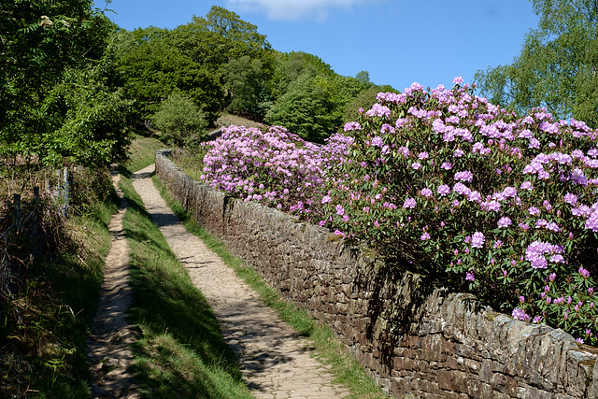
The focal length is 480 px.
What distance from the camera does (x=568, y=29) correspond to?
2686cm

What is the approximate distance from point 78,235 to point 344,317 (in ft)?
20.4

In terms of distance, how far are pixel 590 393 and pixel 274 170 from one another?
13.0 metres

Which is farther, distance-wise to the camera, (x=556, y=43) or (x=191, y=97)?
(x=191, y=97)

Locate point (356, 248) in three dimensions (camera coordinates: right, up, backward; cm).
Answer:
(104, -88, -865)

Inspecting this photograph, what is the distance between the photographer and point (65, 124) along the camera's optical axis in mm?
12430

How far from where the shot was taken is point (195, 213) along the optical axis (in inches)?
833

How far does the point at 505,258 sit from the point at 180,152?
35861 millimetres

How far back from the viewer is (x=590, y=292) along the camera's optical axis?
525 centimetres

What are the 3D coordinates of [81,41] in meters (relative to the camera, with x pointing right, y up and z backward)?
(-4.33, 3.14, -9.55)

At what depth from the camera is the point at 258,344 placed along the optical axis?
30.8 feet

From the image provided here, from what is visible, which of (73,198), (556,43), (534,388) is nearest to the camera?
(534,388)

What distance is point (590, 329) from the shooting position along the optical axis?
17.3ft

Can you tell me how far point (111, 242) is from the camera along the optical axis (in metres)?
13.1

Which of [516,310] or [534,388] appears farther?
[516,310]

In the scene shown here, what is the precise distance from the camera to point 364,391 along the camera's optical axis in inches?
296

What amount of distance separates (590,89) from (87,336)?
25.7 meters

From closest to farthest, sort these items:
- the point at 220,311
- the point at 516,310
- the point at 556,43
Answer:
the point at 516,310, the point at 220,311, the point at 556,43

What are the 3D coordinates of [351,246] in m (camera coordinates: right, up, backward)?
(0.96, -0.85, -8.73)

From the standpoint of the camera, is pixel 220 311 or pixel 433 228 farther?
pixel 220 311

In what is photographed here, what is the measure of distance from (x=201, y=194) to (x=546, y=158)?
16.5 m

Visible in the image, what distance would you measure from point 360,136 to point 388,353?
336 centimetres

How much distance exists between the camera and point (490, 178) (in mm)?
6309
